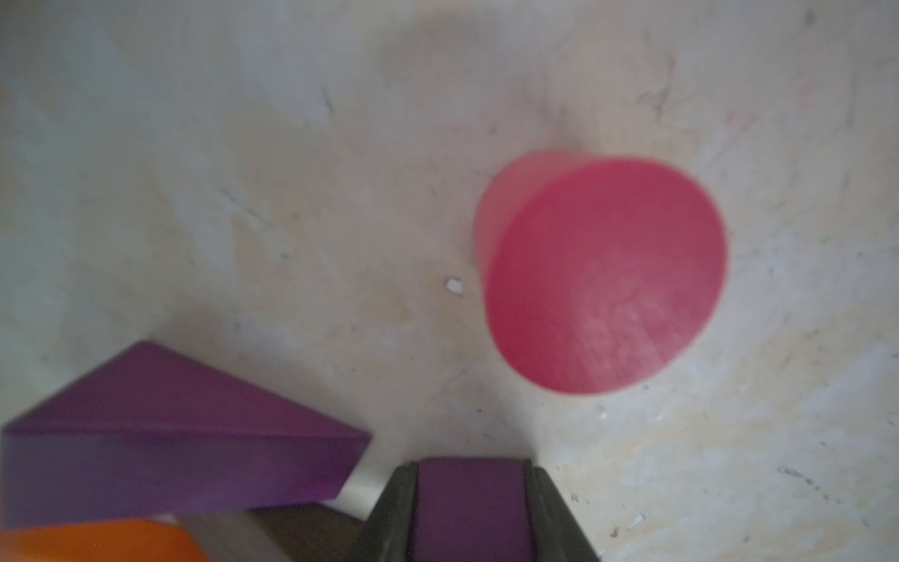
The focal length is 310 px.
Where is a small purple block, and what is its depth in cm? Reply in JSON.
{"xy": [157, 436], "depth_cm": 6.0}
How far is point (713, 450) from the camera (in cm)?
9.2
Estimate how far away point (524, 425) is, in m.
0.086
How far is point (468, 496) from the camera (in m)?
0.080
